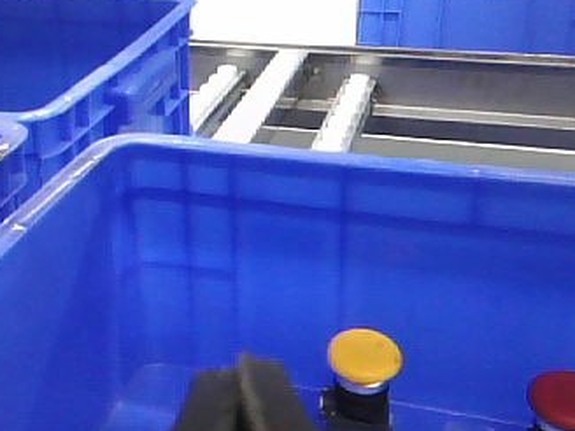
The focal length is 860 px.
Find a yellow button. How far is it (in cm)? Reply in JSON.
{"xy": [365, 358], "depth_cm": 43.3}
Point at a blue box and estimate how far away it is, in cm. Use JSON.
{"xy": [416, 4], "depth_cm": 119.6}
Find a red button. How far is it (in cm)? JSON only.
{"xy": [568, 398], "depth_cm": 40.3}
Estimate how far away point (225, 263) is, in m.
0.497
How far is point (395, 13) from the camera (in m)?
1.210
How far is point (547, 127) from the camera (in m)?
1.136
